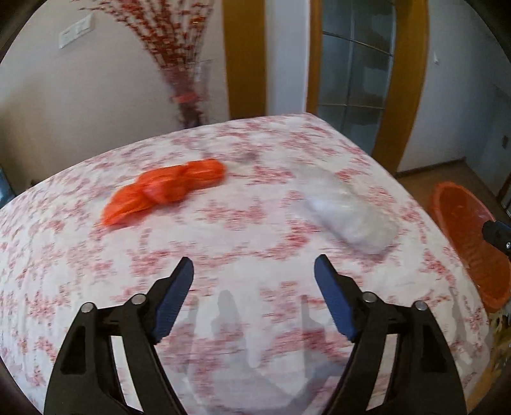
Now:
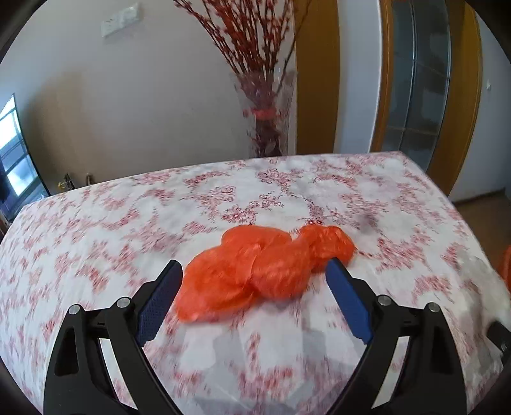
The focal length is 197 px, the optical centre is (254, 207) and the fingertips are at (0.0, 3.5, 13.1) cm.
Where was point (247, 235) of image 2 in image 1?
[153, 173]
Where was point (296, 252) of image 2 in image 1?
[180, 175]
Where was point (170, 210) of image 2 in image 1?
[109, 172]
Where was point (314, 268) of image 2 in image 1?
[192, 186]
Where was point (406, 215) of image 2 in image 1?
[292, 151]
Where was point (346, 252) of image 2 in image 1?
[217, 174]
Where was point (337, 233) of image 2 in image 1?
[213, 162]
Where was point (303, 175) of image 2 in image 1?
[206, 136]
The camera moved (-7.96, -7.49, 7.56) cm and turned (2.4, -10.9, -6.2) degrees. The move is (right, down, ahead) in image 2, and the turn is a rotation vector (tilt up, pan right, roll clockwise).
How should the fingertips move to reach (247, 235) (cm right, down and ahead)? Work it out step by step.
Same point in image 1: (153, 173)
Lens distortion: too large to triangulate
Estimated depth ≈ 18.0 cm
Right of the camera = (x - centre x) × depth / focal length = (247 - 254) × 18.0 / 197 = -0.6 cm
Down from the camera = (y - centre y) × depth / focal length = (235 - 207) × 18.0 / 197 = 2.6 cm
From the fingertips = (right, down, depth) - fingertips = (-0.6, 2.6, 18.0) - (0.0, 3.5, 13.1) = (-0.6, -0.9, 4.9) cm
Between the fingers? no
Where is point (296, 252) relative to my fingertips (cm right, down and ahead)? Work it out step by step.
Same point in image 1: (180, 175)
Lens distortion: too large to triangulate
Estimated depth ≈ 14.4 cm
Right of the camera ≈ 3.2 cm
Down from the camera ≈ 3.4 cm
From the fingertips = (right, down, depth) - fingertips = (3.2, 3.4, 14.4) - (0.0, 3.5, 13.1) = (3.2, -0.1, 1.3) cm
Between the fingers? maybe
